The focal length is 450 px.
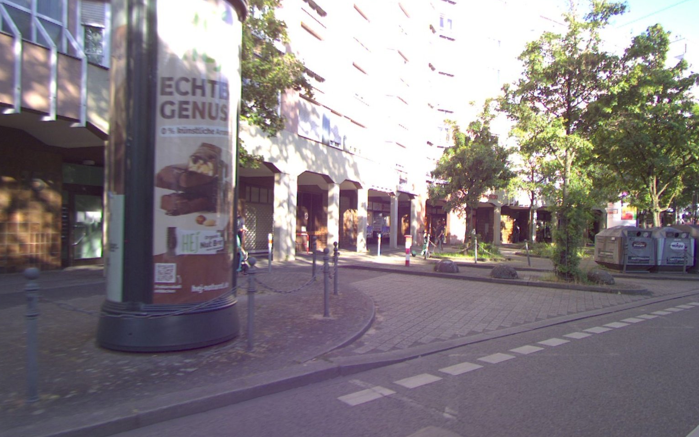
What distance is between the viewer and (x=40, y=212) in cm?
1159

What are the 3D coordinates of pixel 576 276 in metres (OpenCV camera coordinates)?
(6.39, 1.57, 12.65)

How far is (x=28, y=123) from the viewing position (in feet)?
34.9

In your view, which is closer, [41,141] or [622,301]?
[622,301]

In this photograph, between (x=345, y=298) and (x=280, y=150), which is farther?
(x=280, y=150)

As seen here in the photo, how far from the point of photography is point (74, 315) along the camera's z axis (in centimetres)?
652

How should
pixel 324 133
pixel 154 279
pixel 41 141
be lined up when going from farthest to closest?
pixel 324 133 > pixel 41 141 > pixel 154 279

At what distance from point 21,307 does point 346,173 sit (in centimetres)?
1540

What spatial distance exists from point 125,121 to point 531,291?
372 inches

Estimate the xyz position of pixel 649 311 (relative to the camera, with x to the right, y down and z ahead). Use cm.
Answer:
(585, 174, 875)

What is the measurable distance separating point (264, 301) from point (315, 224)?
1611cm

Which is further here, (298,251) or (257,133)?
(298,251)

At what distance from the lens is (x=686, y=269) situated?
16.5 meters

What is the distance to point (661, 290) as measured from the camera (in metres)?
11.8

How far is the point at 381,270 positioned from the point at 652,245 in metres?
10.1

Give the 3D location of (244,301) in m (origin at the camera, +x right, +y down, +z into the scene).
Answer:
(-1.84, 1.39, 7.98)

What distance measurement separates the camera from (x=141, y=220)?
4942 mm

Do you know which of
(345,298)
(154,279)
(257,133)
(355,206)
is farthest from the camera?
(355,206)

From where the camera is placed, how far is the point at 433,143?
33.8 metres

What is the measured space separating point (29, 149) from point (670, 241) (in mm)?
20317

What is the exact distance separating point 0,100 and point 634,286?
14.6 m

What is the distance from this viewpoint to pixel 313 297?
8426 millimetres

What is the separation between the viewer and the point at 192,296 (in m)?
5.15
